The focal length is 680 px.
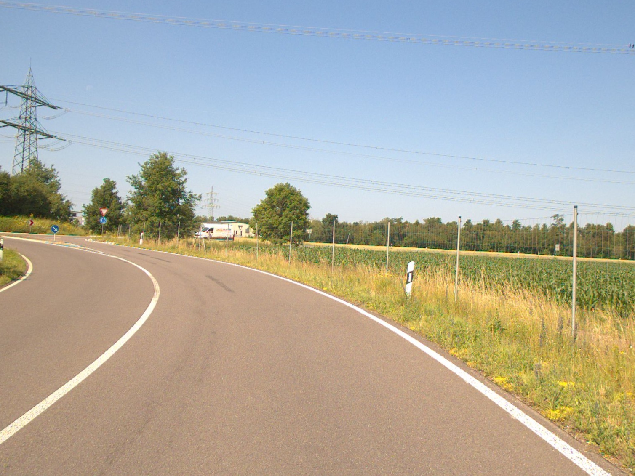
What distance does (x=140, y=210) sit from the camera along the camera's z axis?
70343mm

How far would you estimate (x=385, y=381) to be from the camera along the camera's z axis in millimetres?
7399

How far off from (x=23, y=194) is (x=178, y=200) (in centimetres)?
1776

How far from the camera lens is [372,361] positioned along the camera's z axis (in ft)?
28.1

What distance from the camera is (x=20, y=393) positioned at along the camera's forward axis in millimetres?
7058

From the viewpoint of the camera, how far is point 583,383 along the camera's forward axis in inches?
266

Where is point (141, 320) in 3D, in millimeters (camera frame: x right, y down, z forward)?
(-3298, 1470, 12892)

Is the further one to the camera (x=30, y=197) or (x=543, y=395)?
(x=30, y=197)

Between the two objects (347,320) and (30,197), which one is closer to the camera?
(347,320)

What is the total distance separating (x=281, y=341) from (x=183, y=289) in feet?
32.0

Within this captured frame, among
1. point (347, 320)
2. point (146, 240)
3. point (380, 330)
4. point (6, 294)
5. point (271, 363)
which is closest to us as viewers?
point (271, 363)

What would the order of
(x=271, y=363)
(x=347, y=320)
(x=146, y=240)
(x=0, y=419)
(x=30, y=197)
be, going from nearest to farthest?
(x=0, y=419) → (x=271, y=363) → (x=347, y=320) → (x=146, y=240) → (x=30, y=197)

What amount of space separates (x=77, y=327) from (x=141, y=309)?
279 centimetres

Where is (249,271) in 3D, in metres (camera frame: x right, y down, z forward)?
(-2.76, 1.29, 27.66)

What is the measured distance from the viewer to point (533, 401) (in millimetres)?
6359

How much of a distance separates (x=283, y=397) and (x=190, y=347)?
3256 mm

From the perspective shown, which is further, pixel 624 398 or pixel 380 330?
pixel 380 330

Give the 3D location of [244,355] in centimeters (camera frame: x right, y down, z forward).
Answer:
(-97, 148, 905)

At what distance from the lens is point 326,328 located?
11668mm

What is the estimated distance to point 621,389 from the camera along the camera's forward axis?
6.71m

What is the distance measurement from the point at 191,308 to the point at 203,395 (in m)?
8.24

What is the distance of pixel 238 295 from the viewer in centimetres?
1776

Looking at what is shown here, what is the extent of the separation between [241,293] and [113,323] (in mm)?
5999
